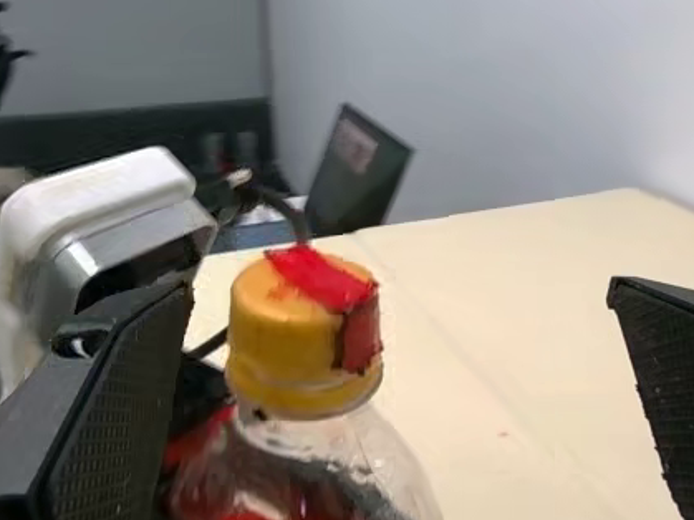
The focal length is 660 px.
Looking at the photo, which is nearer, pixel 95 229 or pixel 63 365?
pixel 63 365

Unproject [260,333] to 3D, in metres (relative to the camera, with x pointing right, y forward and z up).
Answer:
(-0.015, 0.113, -0.013)

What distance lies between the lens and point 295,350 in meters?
0.113

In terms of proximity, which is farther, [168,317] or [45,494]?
[168,317]

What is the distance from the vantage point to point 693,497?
8.3 cm

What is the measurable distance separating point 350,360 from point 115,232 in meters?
0.056

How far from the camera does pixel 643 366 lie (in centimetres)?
9.7

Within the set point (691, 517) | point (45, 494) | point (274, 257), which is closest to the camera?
point (45, 494)

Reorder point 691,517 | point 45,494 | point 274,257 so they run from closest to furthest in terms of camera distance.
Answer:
point 45,494
point 691,517
point 274,257

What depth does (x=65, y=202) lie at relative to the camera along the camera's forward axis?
0.132m

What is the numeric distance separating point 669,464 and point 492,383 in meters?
0.375

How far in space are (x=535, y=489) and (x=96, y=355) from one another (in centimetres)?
34.0

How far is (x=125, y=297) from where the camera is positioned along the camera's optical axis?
0.092 metres

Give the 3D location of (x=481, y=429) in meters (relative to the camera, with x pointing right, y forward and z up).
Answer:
(0.084, 0.411, -0.107)

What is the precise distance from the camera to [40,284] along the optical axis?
0.132 meters

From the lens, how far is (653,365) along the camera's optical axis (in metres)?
0.093

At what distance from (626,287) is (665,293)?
0.011 metres

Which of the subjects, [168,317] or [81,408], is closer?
[81,408]

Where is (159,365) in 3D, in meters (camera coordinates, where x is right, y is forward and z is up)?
(-0.026, 0.089, -0.015)

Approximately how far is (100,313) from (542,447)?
361 mm

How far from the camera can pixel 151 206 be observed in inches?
5.50

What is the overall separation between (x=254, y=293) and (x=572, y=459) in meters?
0.326

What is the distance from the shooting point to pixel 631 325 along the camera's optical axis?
0.100 m
